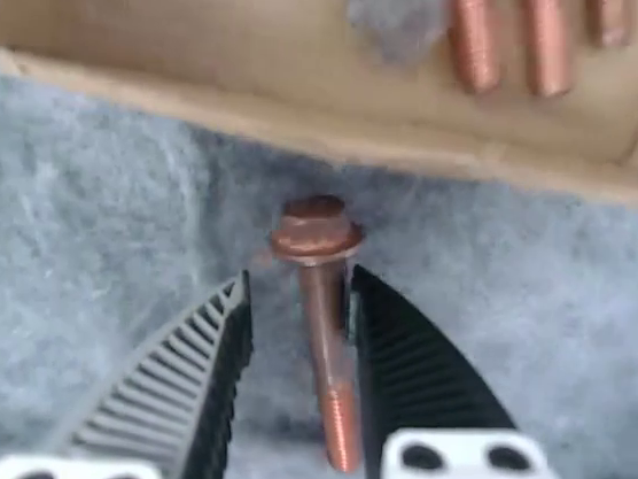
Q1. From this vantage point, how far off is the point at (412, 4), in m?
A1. That's 0.112 meters.

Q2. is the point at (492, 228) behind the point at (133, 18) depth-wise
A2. yep

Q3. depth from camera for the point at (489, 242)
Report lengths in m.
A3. It's 0.129 meters away.

